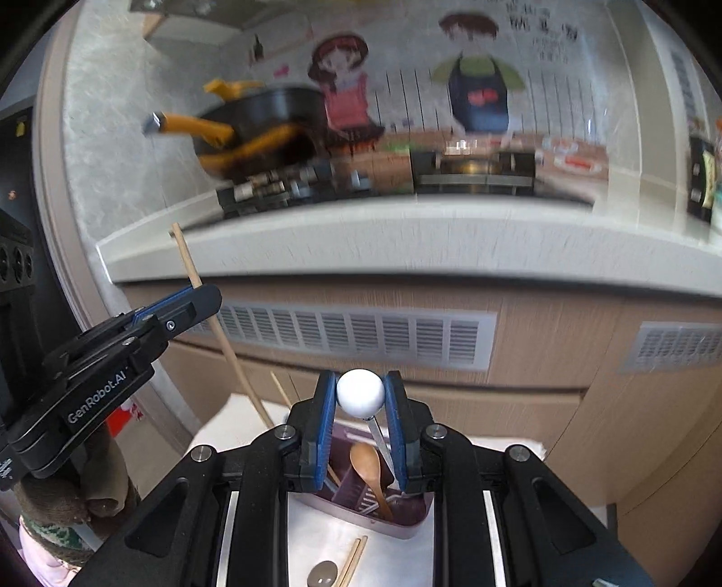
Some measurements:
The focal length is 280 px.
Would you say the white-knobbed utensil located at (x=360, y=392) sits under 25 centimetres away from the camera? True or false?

True.

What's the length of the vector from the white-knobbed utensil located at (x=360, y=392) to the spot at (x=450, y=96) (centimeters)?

74

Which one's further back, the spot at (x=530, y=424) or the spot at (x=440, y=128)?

spot at (x=440, y=128)

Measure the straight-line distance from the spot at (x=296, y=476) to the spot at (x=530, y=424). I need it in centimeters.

39

